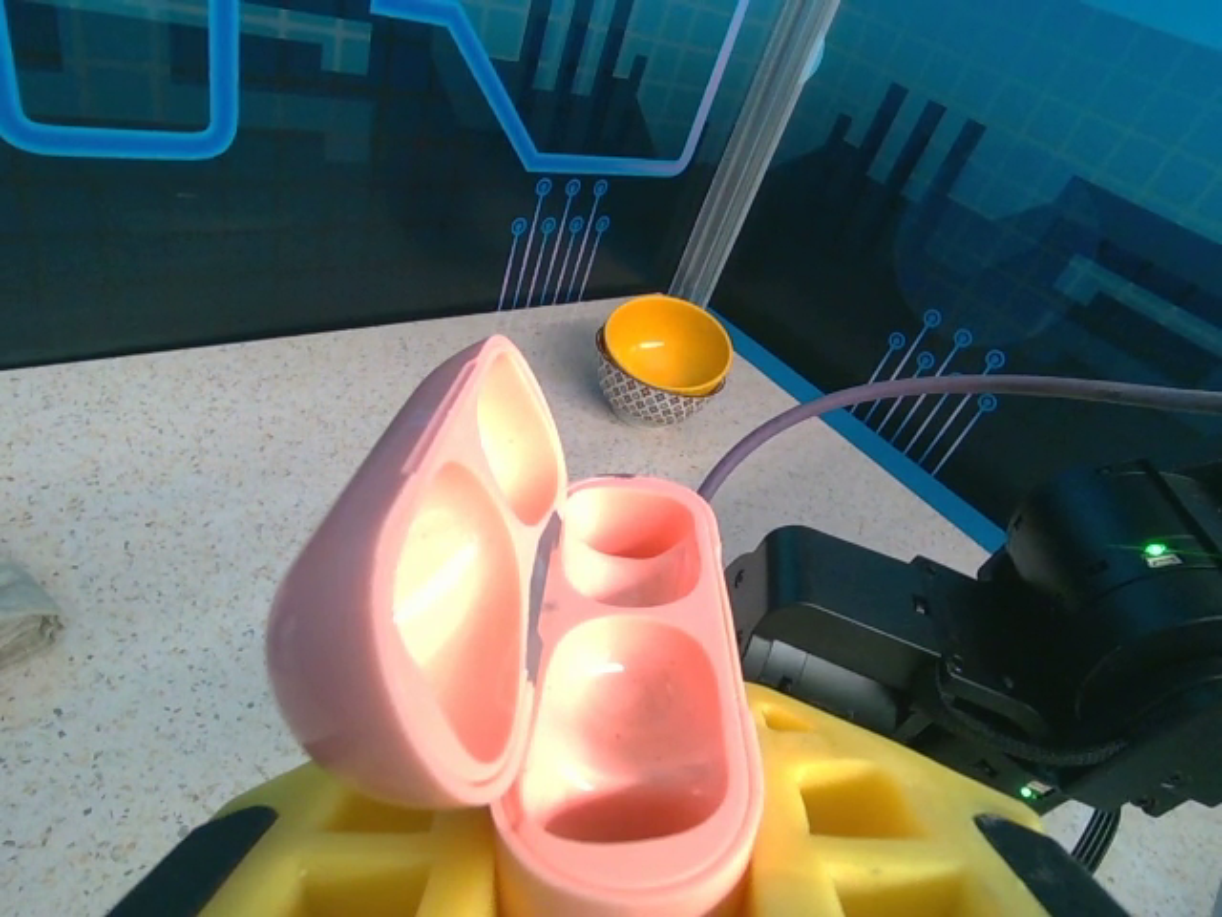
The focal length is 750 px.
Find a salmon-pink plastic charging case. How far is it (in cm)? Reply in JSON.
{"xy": [499, 635], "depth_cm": 6.6}
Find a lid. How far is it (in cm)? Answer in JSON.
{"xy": [430, 554], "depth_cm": 6.2}
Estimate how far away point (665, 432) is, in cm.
66.9
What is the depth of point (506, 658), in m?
0.065
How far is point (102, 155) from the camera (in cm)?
45.0
